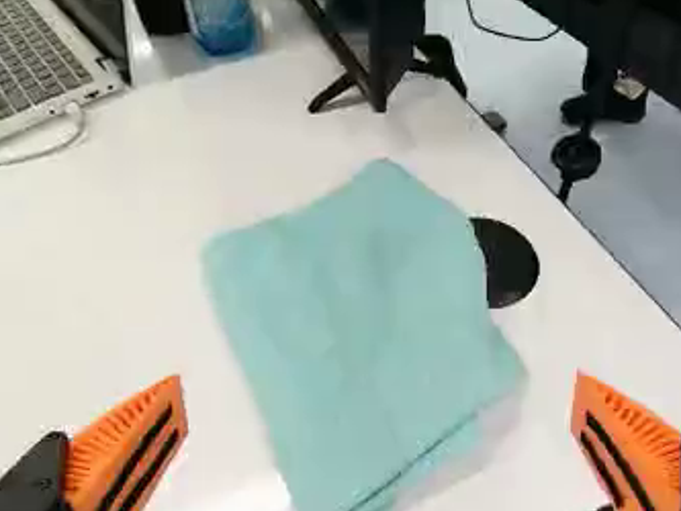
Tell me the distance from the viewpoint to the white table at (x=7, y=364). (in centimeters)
35.6
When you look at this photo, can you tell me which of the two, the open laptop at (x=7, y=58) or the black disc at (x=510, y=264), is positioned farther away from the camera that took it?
open laptop
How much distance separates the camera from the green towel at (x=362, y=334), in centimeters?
33.3
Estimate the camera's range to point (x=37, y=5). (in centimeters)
66.8
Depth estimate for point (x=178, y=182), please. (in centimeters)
46.5
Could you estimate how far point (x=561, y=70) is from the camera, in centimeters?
182.6
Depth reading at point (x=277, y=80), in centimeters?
55.7
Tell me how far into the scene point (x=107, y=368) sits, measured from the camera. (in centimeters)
34.9
